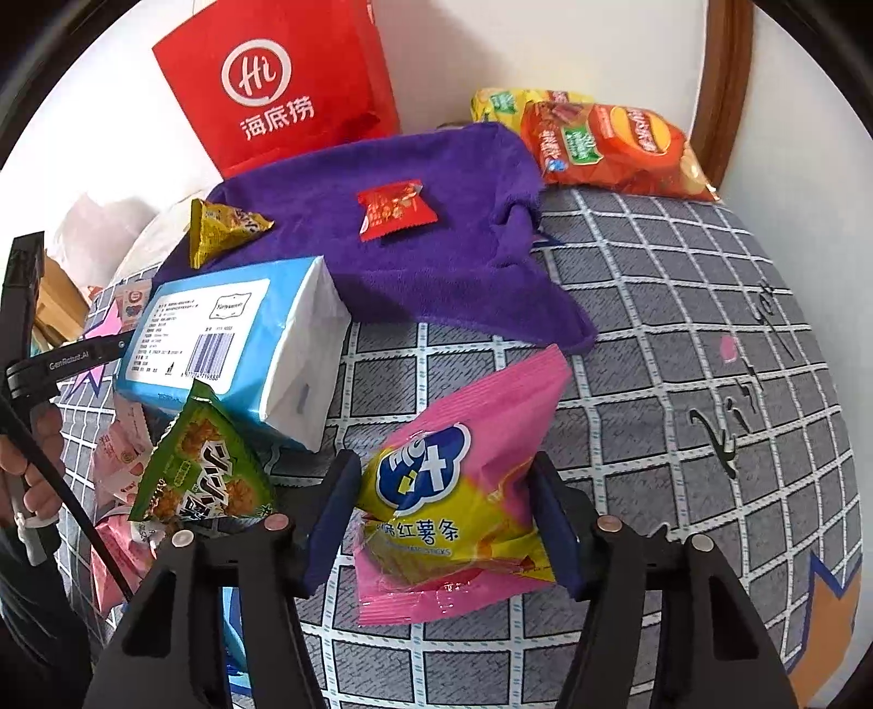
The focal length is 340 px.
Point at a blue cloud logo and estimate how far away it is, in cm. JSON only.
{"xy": [441, 462], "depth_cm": 9.6}
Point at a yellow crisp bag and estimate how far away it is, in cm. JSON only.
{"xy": [502, 103], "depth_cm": 27.1}
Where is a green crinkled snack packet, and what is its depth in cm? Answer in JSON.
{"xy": [201, 464], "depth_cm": 10.9}
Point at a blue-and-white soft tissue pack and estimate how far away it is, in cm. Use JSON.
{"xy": [229, 332], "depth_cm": 13.8}
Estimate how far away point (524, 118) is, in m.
0.257
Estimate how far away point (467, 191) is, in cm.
25.4
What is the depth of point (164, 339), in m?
0.148
